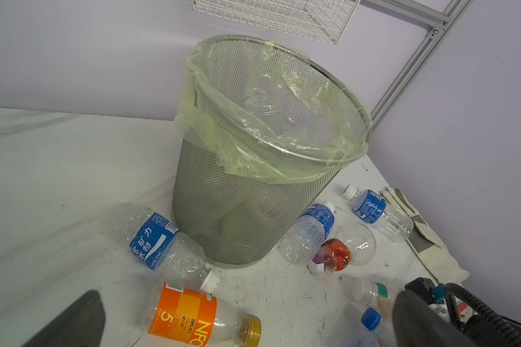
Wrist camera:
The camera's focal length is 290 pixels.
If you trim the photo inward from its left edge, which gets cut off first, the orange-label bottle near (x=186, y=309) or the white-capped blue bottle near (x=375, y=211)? the orange-label bottle
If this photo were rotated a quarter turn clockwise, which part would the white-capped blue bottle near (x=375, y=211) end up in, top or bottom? bottom
